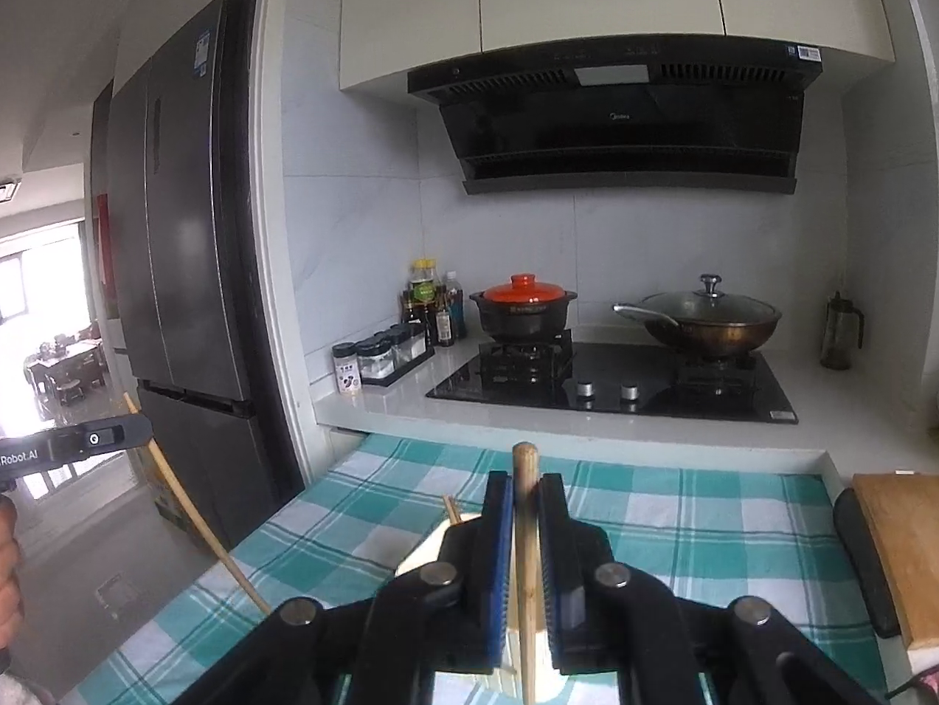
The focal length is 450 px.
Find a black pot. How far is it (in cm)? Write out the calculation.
Pixel: (507, 321)
Edge pixels: (479, 318), (566, 316)
Size in pixels = √((566 - 479)² + (318 - 316)²) = 87 px
Physical size ≈ 20.1 cm
Depth = focal length · physical size / size in pixels = 450 · 20.1 / 87 = 104.0 cm
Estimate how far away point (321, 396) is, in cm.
97.1
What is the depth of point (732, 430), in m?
0.73
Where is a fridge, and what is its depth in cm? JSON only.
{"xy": [175, 258], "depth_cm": 91.8}
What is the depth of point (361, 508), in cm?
67.3
